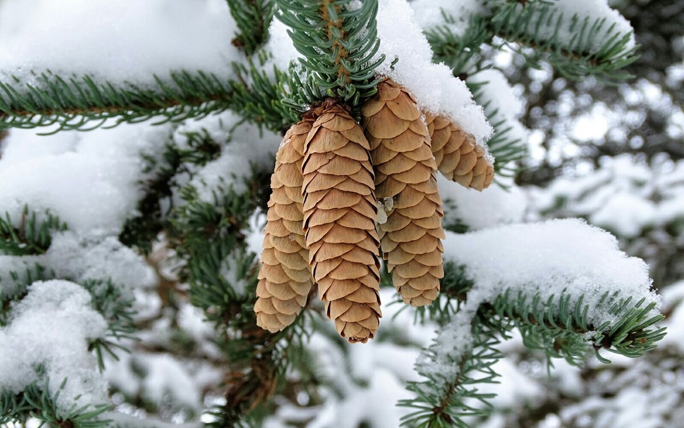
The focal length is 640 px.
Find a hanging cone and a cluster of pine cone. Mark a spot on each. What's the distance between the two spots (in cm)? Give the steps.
Hanging cone: at (341, 222), depth ≈ 26.7 cm
Cluster of pine cone: at (349, 204), depth ≈ 26.7 cm
Offset across the image ≈ 0.8 cm
Depth offset = 26.7 - 26.7 = 0.0 cm
Distance = √(offset across the image² + depth offset²) = √(0.8² + 0.0²) = 0.8 cm
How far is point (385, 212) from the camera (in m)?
0.292
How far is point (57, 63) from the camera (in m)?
0.376
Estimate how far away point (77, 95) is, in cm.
37.0
